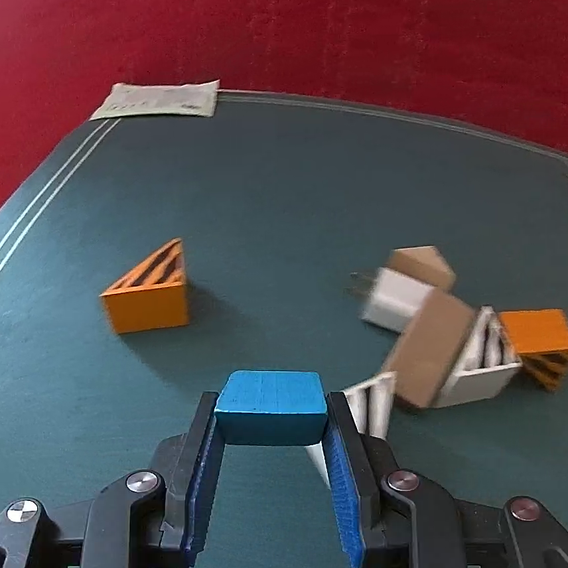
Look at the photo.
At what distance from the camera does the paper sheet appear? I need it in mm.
438 mm

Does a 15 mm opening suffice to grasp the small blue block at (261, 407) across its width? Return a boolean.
false

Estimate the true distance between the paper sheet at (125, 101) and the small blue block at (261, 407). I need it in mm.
465 mm

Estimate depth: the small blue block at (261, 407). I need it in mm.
101 mm

